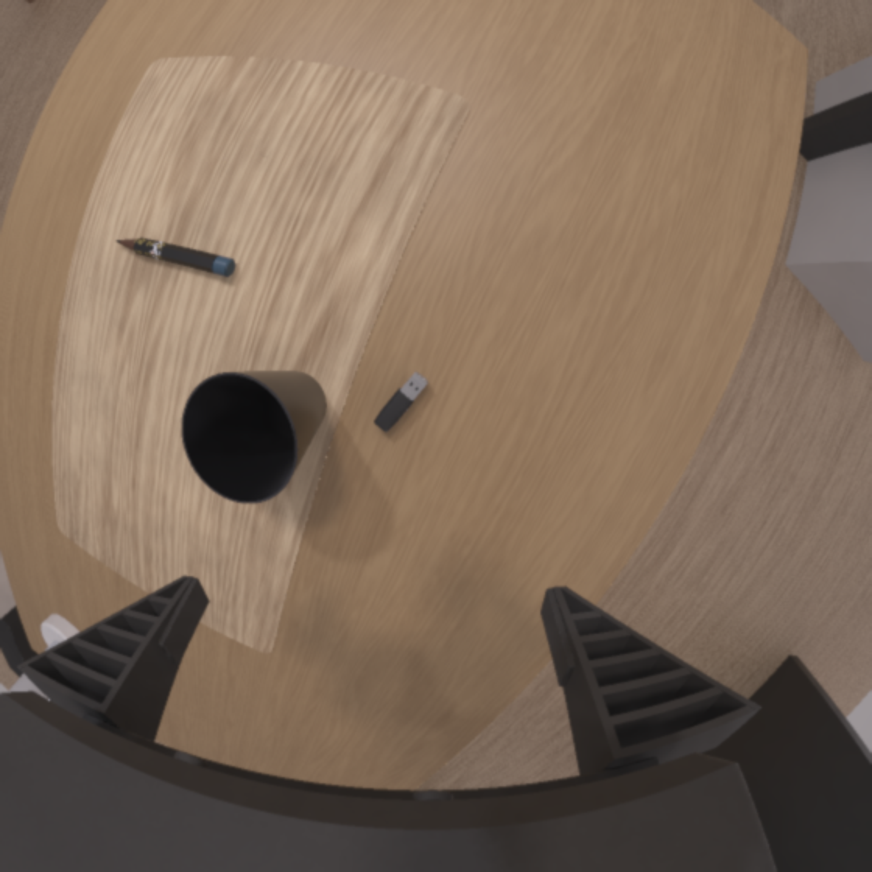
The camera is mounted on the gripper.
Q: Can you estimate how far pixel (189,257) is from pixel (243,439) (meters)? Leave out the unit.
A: 0.106
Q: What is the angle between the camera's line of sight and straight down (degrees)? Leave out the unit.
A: 17
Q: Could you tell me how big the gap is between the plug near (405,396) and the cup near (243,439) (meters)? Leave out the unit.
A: 0.026
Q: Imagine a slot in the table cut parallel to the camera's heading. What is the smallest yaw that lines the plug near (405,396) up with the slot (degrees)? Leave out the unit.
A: 35
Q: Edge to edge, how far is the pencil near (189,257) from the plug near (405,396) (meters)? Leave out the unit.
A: 0.110
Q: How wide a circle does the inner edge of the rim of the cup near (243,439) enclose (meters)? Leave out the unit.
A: 0.051
